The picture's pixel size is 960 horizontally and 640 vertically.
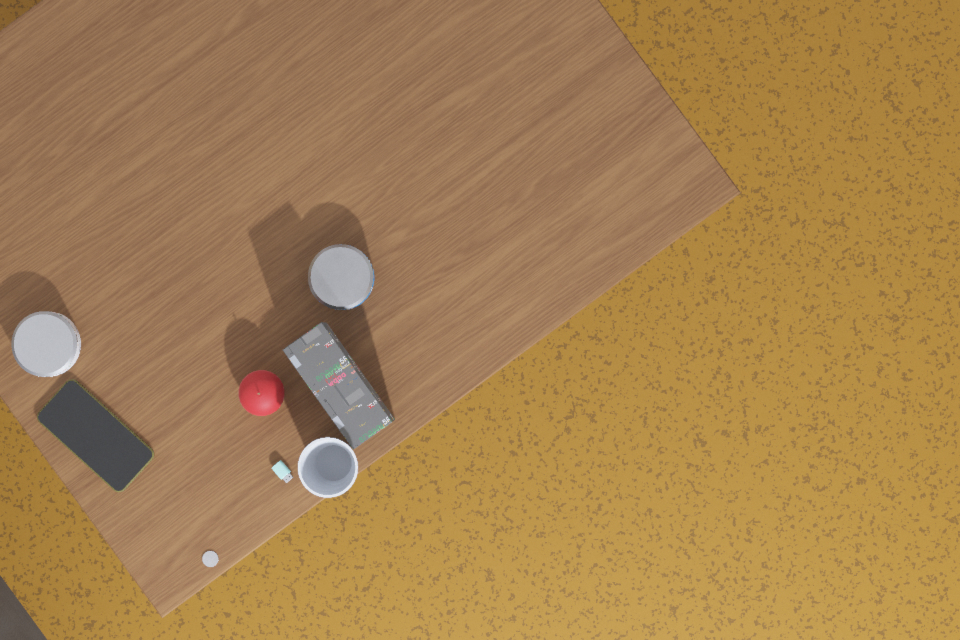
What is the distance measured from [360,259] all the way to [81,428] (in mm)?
427

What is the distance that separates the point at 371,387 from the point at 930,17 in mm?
1220

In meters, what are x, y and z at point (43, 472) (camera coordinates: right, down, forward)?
(-0.698, 0.244, 3.395)

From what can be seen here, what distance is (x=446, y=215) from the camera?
2782 mm

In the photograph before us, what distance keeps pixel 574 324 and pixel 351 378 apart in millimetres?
779

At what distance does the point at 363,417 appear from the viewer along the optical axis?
105.75 inches

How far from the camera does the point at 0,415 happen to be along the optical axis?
3.397 m

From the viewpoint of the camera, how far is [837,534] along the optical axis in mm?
3392

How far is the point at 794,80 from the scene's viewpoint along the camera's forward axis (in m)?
3.401

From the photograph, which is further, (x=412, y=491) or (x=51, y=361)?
(x=412, y=491)

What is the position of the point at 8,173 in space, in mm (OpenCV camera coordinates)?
(-618, -192, 2784)

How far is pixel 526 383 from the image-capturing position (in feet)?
11.141

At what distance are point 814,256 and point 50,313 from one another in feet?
4.177

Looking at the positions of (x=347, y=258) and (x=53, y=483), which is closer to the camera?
(x=347, y=258)

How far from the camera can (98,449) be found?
2771 mm

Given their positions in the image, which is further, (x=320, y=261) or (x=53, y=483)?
(x=53, y=483)

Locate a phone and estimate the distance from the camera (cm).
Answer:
(95, 435), 277.1 cm

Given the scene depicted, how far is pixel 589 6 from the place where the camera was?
9.137 feet
